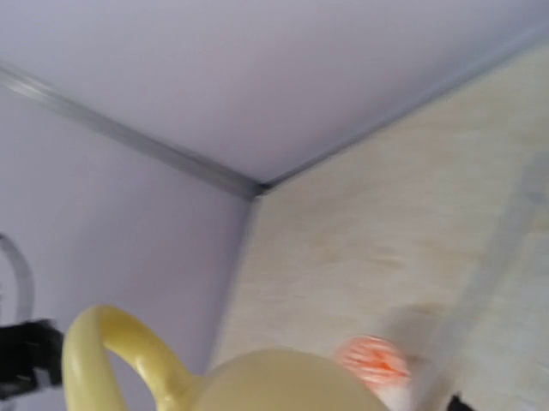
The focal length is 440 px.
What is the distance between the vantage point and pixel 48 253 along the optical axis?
773 mm

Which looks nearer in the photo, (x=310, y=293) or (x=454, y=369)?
(x=454, y=369)

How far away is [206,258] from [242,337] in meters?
0.207

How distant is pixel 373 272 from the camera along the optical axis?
0.534 meters

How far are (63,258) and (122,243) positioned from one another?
118 millimetres

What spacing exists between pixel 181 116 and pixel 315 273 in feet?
1.333

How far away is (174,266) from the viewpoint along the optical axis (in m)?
0.882

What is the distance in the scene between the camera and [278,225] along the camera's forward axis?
0.854 m

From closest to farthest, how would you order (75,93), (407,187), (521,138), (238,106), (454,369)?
(454,369)
(521,138)
(407,187)
(238,106)
(75,93)

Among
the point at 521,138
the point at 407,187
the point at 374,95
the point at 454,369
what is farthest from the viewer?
the point at 374,95

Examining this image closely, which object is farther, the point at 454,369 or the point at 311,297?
the point at 311,297

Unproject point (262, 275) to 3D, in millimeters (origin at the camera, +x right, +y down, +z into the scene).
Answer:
(-16, 132, 825)

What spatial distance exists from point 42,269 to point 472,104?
76.0 centimetres

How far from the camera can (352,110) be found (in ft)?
2.218

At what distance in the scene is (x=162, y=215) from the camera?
903mm

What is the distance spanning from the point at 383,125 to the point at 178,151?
1.525 feet

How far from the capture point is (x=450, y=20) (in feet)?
1.539

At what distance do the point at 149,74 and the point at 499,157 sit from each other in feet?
1.886

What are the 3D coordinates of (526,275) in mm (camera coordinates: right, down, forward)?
(221, 60, 342)

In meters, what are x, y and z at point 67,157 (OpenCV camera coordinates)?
(-0.413, -0.098, 0.840)

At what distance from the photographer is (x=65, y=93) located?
2.824 feet

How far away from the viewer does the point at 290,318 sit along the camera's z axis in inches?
26.19

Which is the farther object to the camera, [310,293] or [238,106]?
[238,106]
